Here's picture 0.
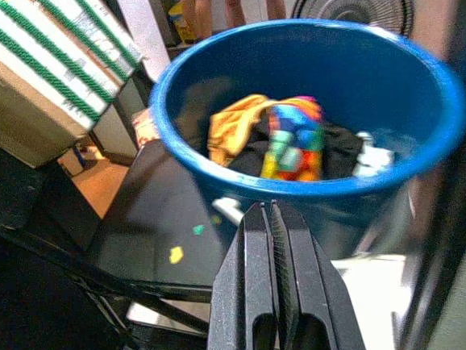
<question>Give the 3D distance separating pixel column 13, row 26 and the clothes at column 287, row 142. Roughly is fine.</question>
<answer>Roughly 37 centimeters</answer>
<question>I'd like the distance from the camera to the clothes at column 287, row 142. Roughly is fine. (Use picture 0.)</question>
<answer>Roughly 38 centimeters</answer>
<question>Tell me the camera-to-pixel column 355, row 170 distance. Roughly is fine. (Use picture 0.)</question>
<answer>Roughly 42 centimeters</answer>
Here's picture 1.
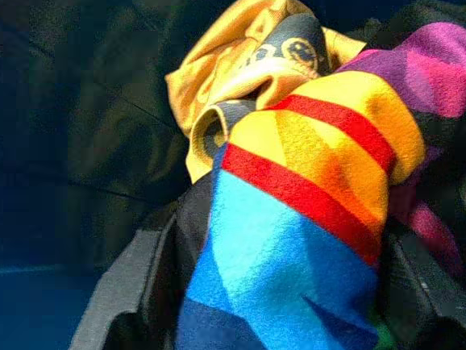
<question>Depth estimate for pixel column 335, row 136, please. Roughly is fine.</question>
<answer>Roughly 7 centimeters</answer>
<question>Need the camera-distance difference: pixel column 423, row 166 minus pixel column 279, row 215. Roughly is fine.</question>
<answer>Roughly 2 centimeters</answer>
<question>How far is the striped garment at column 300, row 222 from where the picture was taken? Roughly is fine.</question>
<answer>Roughly 7 centimeters</answer>
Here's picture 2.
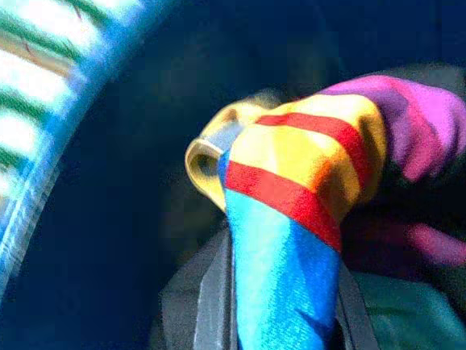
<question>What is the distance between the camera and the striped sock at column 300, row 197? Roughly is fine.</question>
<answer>Roughly 6 centimeters</answer>
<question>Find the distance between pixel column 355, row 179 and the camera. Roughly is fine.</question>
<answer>Roughly 7 centimeters</answer>
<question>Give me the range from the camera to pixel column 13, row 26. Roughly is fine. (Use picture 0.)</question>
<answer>Roughly 41 centimeters</answer>
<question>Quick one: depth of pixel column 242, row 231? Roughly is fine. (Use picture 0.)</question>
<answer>Roughly 9 centimeters</answer>
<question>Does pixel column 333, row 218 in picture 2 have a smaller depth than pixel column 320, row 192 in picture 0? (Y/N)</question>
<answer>Y</answer>
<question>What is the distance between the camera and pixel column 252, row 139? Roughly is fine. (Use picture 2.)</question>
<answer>Roughly 7 centimeters</answer>
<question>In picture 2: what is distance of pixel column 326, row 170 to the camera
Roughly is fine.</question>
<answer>Roughly 6 centimeters</answer>
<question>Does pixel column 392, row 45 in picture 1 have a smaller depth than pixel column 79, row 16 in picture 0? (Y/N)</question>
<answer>Y</answer>
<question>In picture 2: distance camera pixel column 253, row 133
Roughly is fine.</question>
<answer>Roughly 7 centimeters</answer>
